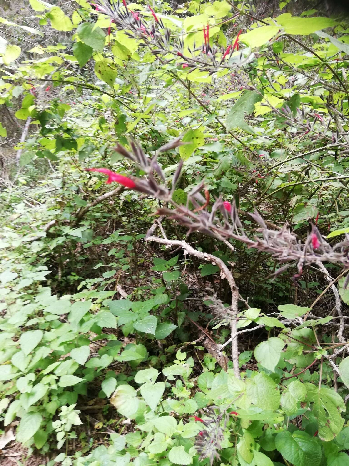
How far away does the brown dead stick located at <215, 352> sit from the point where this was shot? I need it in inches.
35.7 inches.

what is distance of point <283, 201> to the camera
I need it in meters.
Estimated at 0.975 meters.

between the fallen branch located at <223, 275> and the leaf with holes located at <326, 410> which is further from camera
Looks like the fallen branch.

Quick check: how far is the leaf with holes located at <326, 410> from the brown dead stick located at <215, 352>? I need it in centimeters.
Looks like 42.0 centimeters.

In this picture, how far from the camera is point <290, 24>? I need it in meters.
Roughly 0.419 meters from the viewpoint.

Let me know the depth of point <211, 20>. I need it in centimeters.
Its depth is about 54.6 centimeters.

